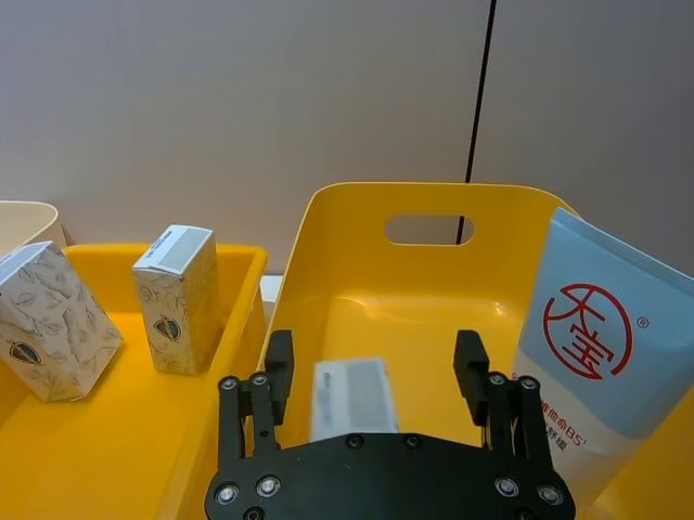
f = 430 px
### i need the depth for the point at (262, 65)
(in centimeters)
From where the picture was taken, the point at (262, 65) is about 35.0 centimeters away.

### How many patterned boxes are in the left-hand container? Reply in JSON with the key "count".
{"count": 2}

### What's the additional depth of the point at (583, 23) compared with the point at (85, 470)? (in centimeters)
From the camera, the point at (583, 23) is more distant than the point at (85, 470) by 5.4 centimeters.

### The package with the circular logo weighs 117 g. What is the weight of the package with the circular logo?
The package with the circular logo weighs 117 g.

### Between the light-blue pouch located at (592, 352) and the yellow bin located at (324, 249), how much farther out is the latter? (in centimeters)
In this image, the yellow bin located at (324, 249) is behind the light-blue pouch located at (592, 352) by roughly 20.5 centimeters.

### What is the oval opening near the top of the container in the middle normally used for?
Gripping and carrying the container

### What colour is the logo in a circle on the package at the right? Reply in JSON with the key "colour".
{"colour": "red"}

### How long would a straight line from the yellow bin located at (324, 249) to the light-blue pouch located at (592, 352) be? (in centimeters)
A string stretched from the yellow bin located at (324, 249) to the light-blue pouch located at (592, 352) would measure 24.0 centimeters.

